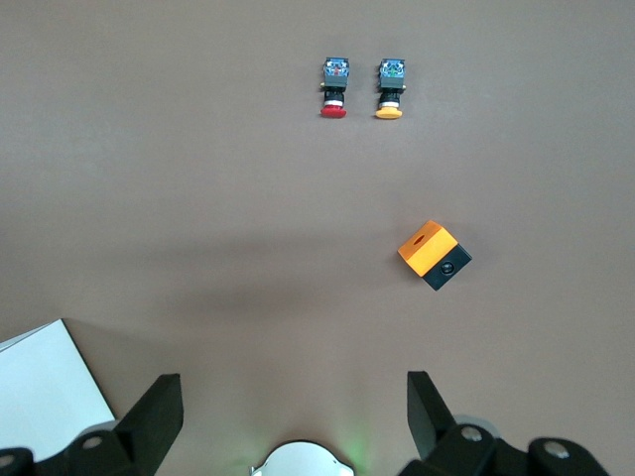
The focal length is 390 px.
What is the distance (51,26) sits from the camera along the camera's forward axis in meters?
0.569

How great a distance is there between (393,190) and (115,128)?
1.464ft

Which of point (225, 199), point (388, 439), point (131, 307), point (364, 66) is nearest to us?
point (364, 66)

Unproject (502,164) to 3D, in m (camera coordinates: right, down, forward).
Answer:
(0.282, -0.117, 0.589)

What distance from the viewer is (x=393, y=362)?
66.4 centimetres

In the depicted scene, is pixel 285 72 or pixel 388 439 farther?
pixel 388 439

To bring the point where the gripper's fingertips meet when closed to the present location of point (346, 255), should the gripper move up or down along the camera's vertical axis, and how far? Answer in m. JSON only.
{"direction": "up", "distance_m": 0.034}

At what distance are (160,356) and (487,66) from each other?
71.0 cm

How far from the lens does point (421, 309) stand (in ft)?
2.107

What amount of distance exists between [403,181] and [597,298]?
0.380 metres

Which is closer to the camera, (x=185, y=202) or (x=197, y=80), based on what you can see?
(x=197, y=80)

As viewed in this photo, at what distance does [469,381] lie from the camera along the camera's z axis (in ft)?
2.185

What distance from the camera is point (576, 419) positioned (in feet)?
2.213

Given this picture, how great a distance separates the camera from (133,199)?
24.38 inches

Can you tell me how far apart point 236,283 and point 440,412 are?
0.554 m

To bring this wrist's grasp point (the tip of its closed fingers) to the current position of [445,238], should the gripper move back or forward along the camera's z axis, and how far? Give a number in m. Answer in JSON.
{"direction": "forward", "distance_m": 0.378}

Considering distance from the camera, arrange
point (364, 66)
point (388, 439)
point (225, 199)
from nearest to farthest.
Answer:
point (364, 66) < point (225, 199) < point (388, 439)

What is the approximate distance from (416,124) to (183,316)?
0.495m

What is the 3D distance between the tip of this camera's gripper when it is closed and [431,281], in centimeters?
42.7

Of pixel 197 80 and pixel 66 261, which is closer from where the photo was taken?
pixel 197 80

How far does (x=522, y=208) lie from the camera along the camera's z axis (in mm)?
602

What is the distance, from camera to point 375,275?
632 mm

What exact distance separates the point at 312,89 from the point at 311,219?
198 millimetres

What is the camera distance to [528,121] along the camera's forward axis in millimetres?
575

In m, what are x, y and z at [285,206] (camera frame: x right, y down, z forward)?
(-0.055, -0.052, 0.614)

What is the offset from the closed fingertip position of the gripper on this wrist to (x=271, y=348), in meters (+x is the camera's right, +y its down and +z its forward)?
(-0.073, 0.129, 0.502)

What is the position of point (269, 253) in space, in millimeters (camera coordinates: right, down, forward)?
(-83, 23, 630)
